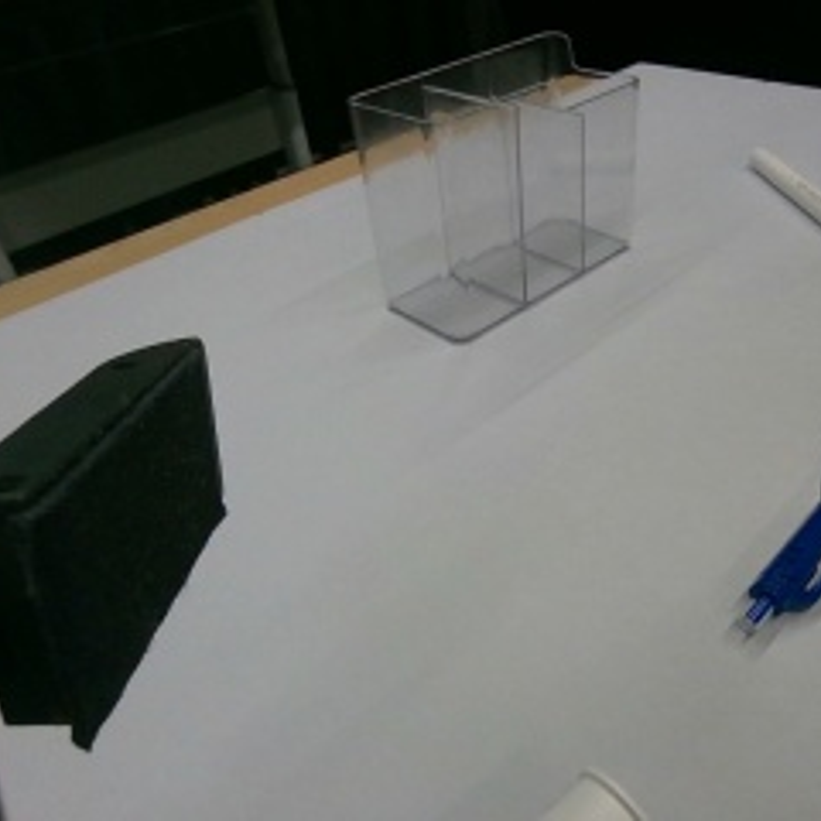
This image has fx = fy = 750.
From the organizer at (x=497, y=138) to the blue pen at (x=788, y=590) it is 7.8 inches.
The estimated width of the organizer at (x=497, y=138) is 5.0 inches.
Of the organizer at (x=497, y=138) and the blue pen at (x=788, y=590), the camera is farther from the organizer.
